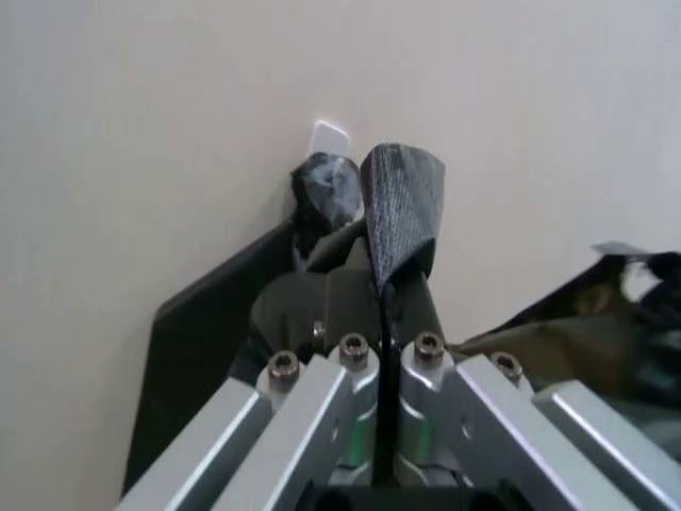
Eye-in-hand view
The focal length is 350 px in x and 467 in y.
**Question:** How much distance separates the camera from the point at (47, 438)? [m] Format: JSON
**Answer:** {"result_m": 0.354}

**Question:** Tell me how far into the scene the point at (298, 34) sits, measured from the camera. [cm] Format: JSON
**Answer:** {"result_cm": 38.8}

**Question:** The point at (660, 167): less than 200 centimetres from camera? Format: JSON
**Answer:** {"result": true}

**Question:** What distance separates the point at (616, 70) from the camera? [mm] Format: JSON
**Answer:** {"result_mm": 675}

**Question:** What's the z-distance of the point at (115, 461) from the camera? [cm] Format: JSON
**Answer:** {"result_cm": 39.0}

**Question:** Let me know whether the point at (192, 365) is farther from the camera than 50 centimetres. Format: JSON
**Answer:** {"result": false}

